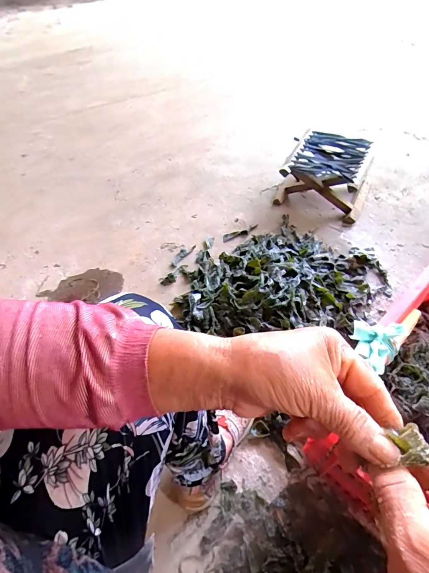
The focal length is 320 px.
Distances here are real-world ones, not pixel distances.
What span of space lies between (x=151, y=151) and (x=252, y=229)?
1.940ft

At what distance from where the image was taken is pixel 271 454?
591 mm

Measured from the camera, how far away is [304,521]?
516mm

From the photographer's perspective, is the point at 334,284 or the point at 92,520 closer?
the point at 92,520

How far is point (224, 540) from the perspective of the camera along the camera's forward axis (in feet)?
1.71

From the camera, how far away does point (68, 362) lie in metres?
0.21

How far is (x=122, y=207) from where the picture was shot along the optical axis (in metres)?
1.10

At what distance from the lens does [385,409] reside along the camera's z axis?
0.20 m

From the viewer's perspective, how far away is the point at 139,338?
0.700 ft

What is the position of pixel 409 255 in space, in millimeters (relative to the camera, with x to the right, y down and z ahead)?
(537, -86, 885)

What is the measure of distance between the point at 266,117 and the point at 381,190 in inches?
28.29

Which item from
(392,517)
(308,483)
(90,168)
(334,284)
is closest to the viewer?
(392,517)

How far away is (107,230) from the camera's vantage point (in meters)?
1.03

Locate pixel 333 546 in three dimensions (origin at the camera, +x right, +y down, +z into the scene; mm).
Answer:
(179, 392, 485)

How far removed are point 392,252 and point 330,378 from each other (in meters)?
0.84

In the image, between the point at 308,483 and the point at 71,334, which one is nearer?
the point at 71,334

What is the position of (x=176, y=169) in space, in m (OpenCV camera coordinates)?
(-0.150, -0.458, 1.261)

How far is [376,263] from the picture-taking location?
2.799ft

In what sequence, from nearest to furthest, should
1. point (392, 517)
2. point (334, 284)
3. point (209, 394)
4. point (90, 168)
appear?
point (392, 517)
point (209, 394)
point (334, 284)
point (90, 168)

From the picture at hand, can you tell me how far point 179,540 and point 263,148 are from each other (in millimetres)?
1238

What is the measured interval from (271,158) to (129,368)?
3.902 ft

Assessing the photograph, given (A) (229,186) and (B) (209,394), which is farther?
(A) (229,186)

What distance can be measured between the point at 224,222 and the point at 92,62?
1.56m
